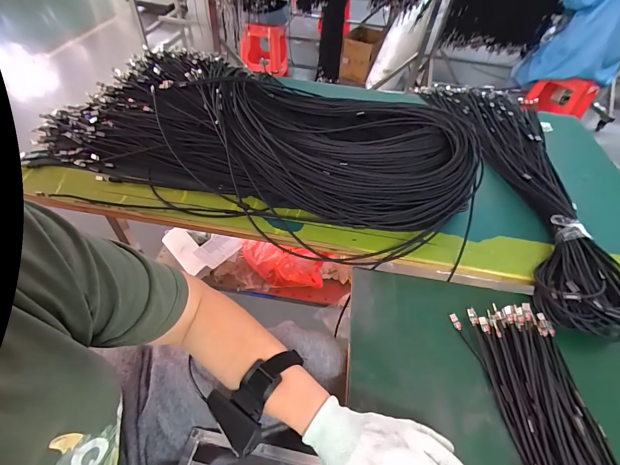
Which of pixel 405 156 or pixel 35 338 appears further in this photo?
pixel 405 156

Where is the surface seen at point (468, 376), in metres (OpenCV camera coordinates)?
(0.207, 0.189, 0.419)

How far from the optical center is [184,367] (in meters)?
0.431

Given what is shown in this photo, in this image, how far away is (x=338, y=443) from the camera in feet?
1.022

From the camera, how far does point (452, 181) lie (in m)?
0.497

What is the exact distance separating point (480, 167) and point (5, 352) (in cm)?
59.1

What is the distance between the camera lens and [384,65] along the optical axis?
7.311 feet

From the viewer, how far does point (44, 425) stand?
0.734ft

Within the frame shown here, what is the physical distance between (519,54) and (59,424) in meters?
2.791

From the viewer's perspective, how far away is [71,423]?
256mm

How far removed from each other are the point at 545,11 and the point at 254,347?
276.2 cm

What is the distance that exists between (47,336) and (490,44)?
2645mm

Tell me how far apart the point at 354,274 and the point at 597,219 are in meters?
0.607

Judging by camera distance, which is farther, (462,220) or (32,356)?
(462,220)

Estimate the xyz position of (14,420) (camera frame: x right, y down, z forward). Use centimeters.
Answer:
(-18.6, 11.8, 20.0)

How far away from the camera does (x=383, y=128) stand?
55.7 centimetres

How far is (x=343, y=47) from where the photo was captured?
2344mm

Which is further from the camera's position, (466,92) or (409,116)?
(466,92)

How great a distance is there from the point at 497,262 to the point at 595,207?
1.280 feet

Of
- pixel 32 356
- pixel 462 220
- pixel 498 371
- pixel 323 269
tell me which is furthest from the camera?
pixel 323 269

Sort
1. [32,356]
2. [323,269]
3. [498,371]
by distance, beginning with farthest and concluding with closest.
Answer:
[323,269]
[498,371]
[32,356]

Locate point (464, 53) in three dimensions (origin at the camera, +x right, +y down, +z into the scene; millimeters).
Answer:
(1056, -1225, 2180)

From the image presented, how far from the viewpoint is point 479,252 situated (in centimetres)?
53.1
